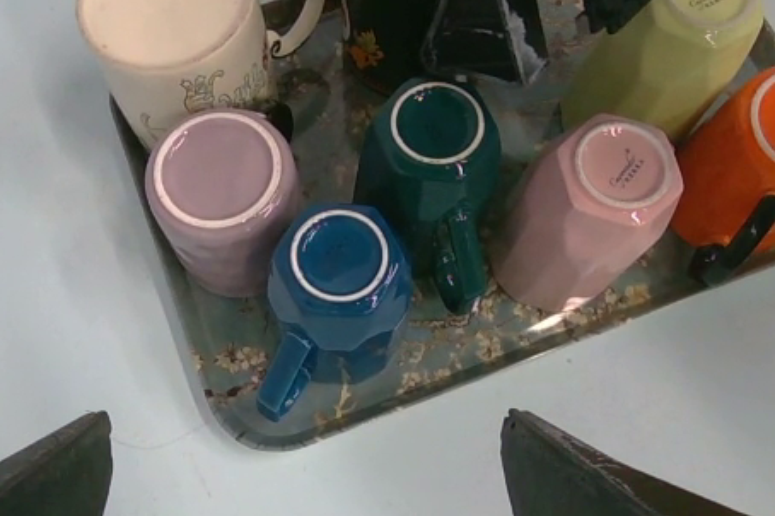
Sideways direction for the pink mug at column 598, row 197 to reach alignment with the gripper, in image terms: left.
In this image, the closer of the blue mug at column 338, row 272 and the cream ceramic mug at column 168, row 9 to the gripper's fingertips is the blue mug.
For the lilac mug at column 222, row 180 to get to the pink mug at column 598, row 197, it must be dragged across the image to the right.
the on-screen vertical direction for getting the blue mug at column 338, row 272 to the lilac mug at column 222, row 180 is up
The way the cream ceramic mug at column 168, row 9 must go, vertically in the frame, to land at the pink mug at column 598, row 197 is down.
